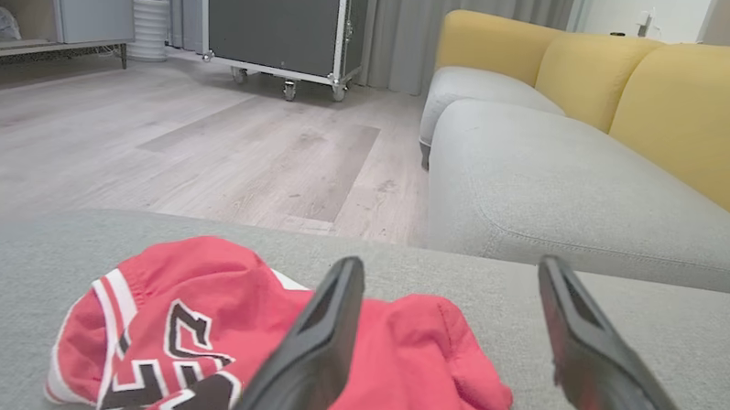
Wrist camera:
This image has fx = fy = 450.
Tell me the distance between the camera and the surface at <484, 29>.
Answer:
2565 mm
Identify the one closer to the camera: the surface at <675, 306> or the surface at <285, 173>.
Answer:
The surface at <675, 306>
What's the distance between the surface at <285, 173> and the surface at <714, 106>?
Answer:
1264 mm
Depth check: is the surface at <714, 106> in front of the surface at <688, 377> from the camera's point of view? Yes or no?
Answer:
No
Where along the depth axis is the surface at <722, 398>, counting from the camera?
Answer:
237 mm
